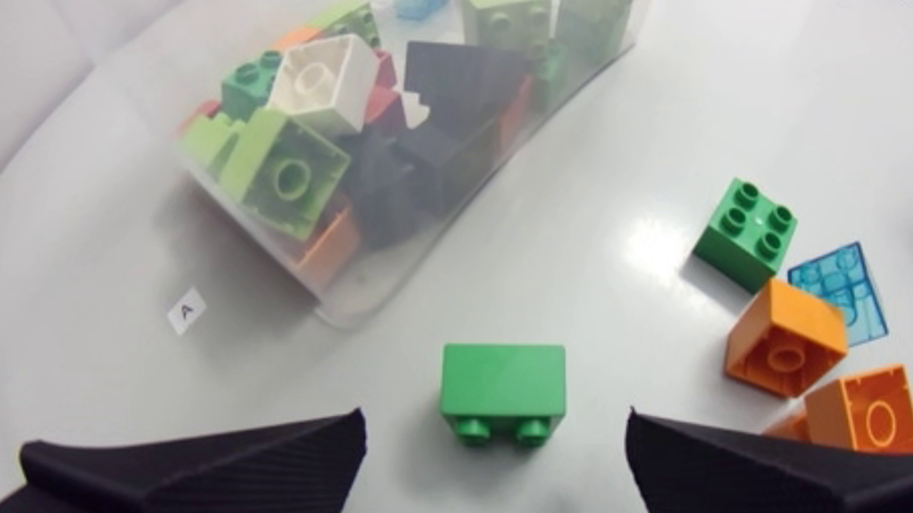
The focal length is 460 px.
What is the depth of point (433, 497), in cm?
13.1
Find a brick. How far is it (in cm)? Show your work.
Pixel: (503, 388)
Endpoints: (441, 395), (564, 395)
Size in the image = 564 − 441 = 123 px
Actual size ≈ 3.1 cm
Distance = focal length × actual size ÷ size in the image = 460 × 3.1 ÷ 123 = 11.6 cm
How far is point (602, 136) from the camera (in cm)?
19.0
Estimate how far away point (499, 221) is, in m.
0.17
